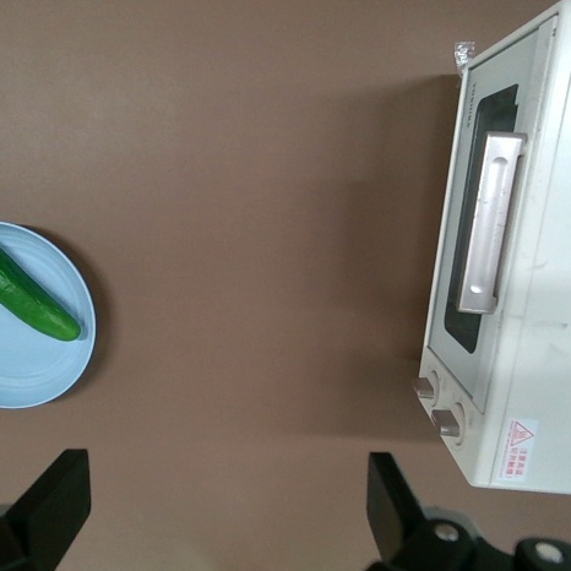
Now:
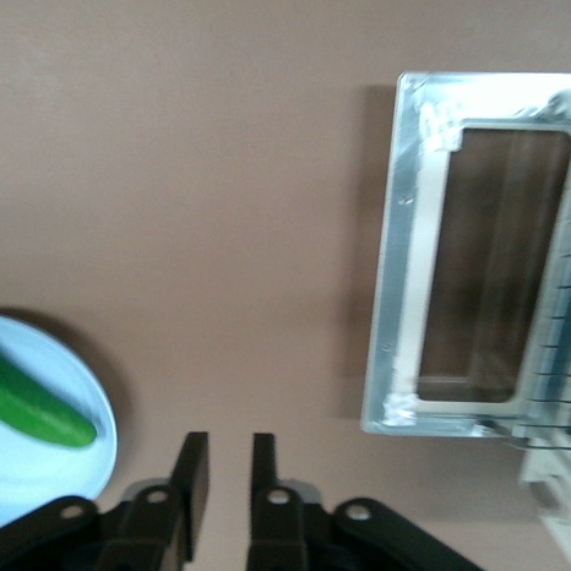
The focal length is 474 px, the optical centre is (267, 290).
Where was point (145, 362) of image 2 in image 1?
[124, 276]
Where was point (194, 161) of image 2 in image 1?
[170, 121]
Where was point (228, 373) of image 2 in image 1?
[188, 289]
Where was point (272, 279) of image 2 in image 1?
[224, 214]
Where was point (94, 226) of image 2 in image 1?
[95, 166]
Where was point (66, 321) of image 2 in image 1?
[67, 240]
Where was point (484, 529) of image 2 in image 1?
[397, 448]
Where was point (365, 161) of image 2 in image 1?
[293, 127]
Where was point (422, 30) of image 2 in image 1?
[332, 37]
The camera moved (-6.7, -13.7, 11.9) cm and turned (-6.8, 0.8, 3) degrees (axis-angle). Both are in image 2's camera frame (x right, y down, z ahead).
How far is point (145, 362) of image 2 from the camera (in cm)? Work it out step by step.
In image 1: (124, 276)
Lens distortion: small
Corrected for the turn = (124, 276) rotated by (6.8, -0.8, -3) degrees = (113, 227)
Disparity in y = 227 − 362 = -135 px
Pixels from centre = 227 − 290 = -63 px
Depth = (focal length × move down − pixels from centre × move ahead) ÷ disparity = (474 × (-13.7) − (-63) × 11.9) ÷ (-135) = (-6493.8 − (-749.7)) ÷ (-135) = -5744.1 ÷ (-135) = 42.5 cm
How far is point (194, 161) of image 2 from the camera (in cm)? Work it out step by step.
In image 1: (170, 121)
Lens distortion: small
Corrected for the turn = (170, 121) rotated by (6.8, -0.8, -3) degrees = (147, 60)
Disparity in y = 60 − 161 = -101 px
Pixels from centre = 60 − 290 = -230 px
Depth = (focal length × move down − pixels from centre × move ahead) ÷ disparity = (474 × (-13.7) − (-230) × 11.9) ÷ (-101) = (-6493.8 − (-2737)) ÷ (-101) = -3756.8 ÷ (-101) = 37.2 cm
